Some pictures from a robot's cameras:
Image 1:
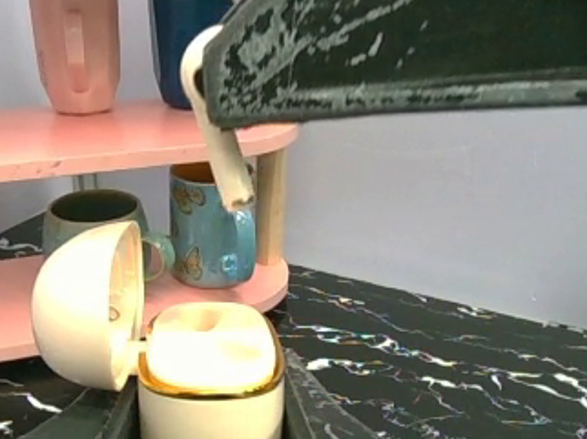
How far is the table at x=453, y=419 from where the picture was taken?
59.3 cm
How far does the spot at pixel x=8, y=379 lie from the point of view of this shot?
60.0 cm
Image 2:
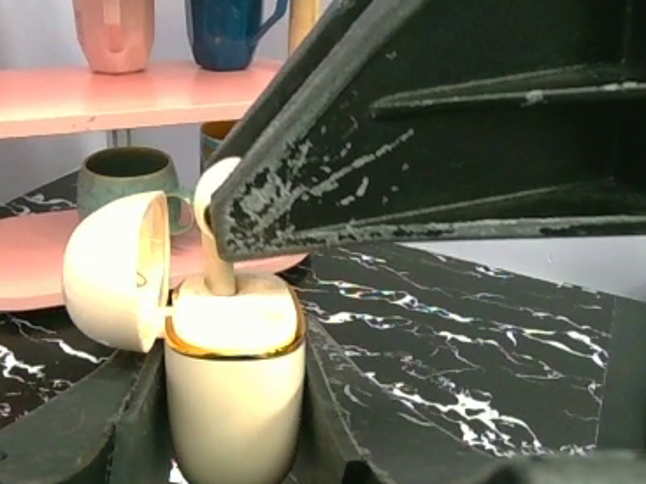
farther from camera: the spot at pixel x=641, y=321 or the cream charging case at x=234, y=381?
The spot at pixel x=641, y=321
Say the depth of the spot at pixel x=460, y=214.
12.6 cm
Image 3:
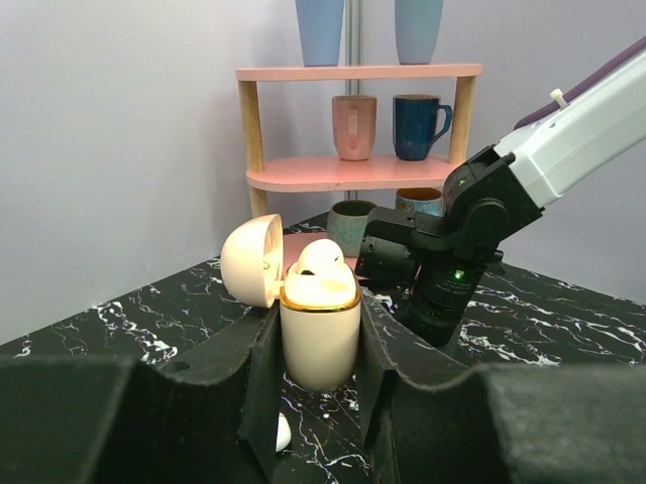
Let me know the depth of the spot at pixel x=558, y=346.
55.6 cm
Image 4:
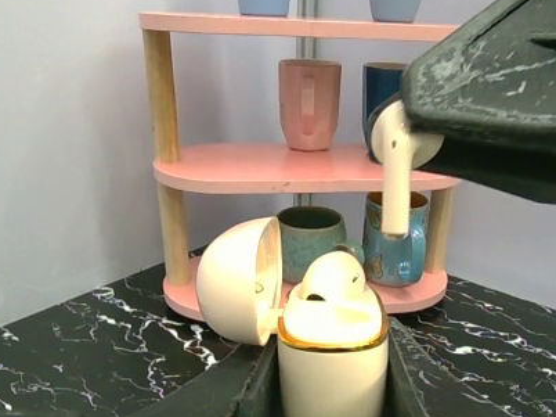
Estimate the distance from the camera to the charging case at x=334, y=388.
9.6 cm
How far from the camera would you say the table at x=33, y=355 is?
63.4 cm
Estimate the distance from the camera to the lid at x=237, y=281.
9.9 cm
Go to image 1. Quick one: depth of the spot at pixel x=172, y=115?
69.4 cm
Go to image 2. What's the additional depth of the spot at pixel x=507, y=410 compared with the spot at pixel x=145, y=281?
46.1 cm
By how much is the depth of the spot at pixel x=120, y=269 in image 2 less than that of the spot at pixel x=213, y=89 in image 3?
61.3 cm
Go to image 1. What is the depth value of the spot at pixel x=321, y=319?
73.2 cm
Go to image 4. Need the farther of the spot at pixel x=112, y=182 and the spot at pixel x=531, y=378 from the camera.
The spot at pixel x=112, y=182
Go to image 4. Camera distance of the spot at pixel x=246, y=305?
9.9 cm
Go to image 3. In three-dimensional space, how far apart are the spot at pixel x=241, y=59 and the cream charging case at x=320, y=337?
75.1 cm
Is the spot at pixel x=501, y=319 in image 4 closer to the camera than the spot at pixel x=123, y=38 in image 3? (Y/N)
N
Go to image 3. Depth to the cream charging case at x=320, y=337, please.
10.0 cm
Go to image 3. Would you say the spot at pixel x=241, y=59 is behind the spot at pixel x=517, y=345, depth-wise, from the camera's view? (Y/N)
Y
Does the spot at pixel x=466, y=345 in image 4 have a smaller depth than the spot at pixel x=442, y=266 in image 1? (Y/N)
Y
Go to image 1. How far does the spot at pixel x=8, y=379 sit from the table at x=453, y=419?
38.6 cm
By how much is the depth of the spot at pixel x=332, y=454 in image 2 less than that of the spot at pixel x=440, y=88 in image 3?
71.6 cm
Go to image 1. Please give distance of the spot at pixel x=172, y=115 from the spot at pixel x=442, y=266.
35.7 cm
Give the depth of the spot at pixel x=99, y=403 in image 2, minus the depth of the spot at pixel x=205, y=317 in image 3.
-53.9 cm
